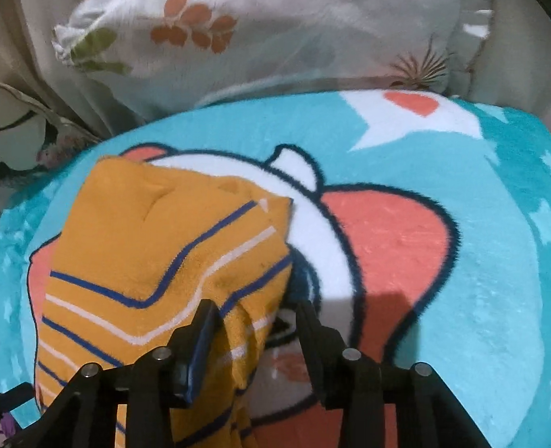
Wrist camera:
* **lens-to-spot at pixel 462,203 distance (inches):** 6.2
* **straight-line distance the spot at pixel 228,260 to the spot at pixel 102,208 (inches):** 5.7
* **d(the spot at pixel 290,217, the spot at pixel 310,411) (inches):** 5.5
